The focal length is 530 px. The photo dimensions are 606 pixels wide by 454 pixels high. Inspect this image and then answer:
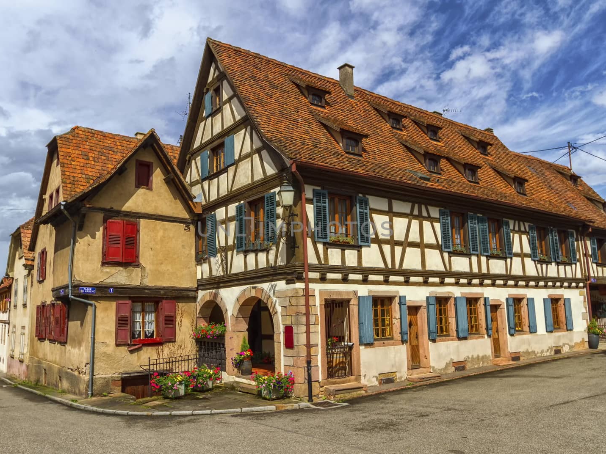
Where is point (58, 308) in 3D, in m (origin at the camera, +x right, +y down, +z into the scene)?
(-8.58, 2.86, 18.56)

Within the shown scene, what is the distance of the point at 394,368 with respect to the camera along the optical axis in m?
15.3

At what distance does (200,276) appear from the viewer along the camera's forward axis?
18379mm

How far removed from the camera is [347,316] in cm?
1468

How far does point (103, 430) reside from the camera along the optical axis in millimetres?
10279

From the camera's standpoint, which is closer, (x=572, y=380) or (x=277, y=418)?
(x=277, y=418)

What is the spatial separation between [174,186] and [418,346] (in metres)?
9.81

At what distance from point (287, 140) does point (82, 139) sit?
28.7 ft

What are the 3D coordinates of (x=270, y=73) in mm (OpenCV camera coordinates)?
(-1136, -5402, 18780)

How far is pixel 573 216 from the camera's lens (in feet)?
75.5

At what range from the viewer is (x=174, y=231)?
1841cm

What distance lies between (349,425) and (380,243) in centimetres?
651

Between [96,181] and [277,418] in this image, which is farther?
[96,181]

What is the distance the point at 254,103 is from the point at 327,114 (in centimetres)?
292

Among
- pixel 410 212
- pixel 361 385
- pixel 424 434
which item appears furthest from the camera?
pixel 410 212

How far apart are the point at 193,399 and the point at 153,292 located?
4536 millimetres

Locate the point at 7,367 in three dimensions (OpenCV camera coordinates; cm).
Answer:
(-1650, 785, 2950)

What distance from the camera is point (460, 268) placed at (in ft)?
58.4

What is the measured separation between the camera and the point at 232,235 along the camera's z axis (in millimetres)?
16683

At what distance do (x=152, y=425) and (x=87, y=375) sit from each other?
5.82 metres

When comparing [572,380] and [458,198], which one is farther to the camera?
[458,198]

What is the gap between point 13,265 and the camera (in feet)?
104

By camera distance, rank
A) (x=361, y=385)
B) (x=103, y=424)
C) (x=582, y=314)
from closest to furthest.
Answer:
(x=103, y=424)
(x=361, y=385)
(x=582, y=314)
